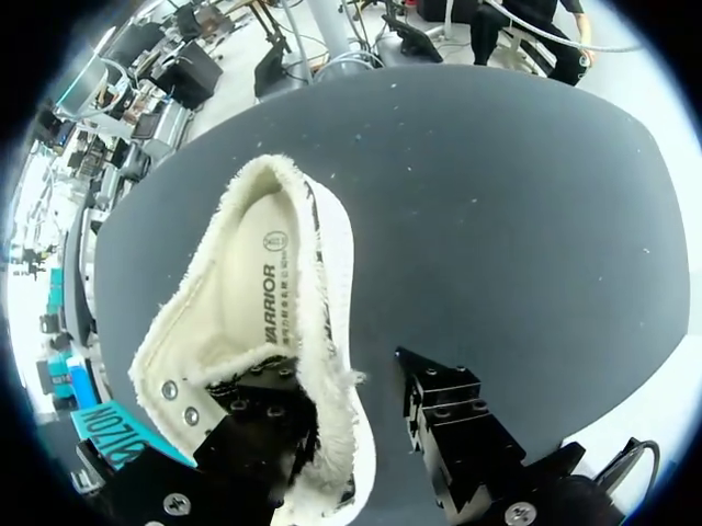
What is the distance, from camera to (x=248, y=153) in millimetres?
173

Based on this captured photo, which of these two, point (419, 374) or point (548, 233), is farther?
point (548, 233)

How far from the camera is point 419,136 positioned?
0.144 m

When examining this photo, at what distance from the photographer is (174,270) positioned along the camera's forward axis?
0.182 meters

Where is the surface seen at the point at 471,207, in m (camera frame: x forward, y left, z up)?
(0.135, -0.074, 0.040)

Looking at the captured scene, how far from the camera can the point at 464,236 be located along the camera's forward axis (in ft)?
0.441

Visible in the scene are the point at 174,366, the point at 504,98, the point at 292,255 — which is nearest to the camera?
the point at 174,366

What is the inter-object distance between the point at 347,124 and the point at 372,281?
0.401 ft

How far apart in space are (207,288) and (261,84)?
0.969m

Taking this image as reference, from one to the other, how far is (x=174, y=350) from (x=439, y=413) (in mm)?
108

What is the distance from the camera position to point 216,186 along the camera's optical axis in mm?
177

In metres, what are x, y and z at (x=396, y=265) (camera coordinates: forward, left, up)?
(0.142, -0.024, 0.003)

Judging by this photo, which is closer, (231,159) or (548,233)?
(548,233)

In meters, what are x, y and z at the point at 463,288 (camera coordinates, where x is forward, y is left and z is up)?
(0.133, -0.066, -0.012)

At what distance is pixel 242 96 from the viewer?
114.3 centimetres

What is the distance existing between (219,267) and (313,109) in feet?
0.503

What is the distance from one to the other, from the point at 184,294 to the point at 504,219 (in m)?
0.189

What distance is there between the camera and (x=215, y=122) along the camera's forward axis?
1.168 meters

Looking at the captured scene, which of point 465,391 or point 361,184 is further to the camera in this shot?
point 361,184

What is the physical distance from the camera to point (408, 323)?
0.453 feet

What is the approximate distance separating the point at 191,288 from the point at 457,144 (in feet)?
0.617

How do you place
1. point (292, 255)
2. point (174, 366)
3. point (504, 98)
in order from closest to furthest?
point (174, 366)
point (292, 255)
point (504, 98)

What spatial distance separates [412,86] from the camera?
148 mm
